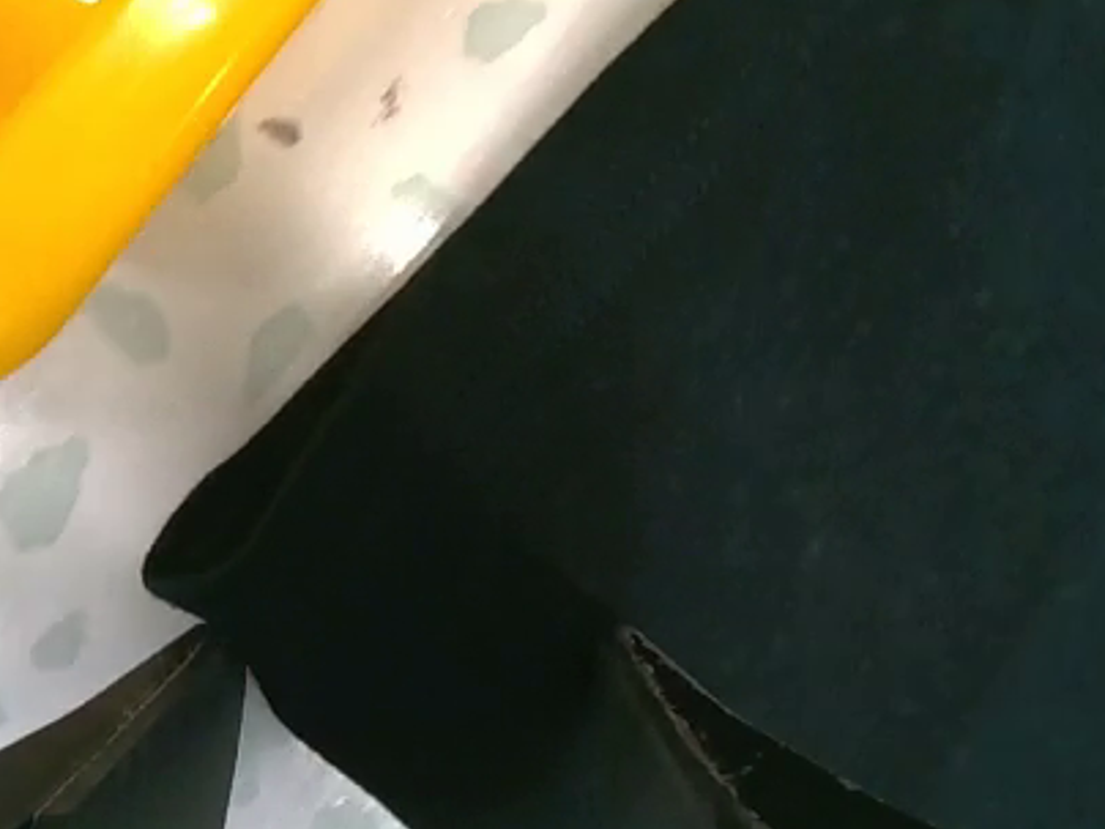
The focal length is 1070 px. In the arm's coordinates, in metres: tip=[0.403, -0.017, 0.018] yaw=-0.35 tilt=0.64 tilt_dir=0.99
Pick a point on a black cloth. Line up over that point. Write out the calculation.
Black cloth: at (879, 359)
Spot straight below the gripper: (410, 636)
Gap right in the image ≈ 0.071 m
Gap up in the image ≈ 0.039 m
Image right, in the arm's axes = (cos(yaw), sin(yaw)) = (cos(-0.35), sin(-0.35)) = (0.939, -0.343)
Image up, in the arm's axes = (-sin(yaw), cos(yaw)) = (0.343, 0.939)
Move = gap right * image right + gap up * image up = 0.071 * (0.939, -0.343) + 0.039 * (0.343, 0.939) = (0.080, 0.012) m
Target = tip + move = (0.403, -0.017) + (0.080, 0.012) = (0.483, -0.005) m
Length of the move = sqrt(0.080^2 + 0.012^2) = 0.081 m
Already lined up (within 0.02 m)? 0.081 >= 0.02, so no
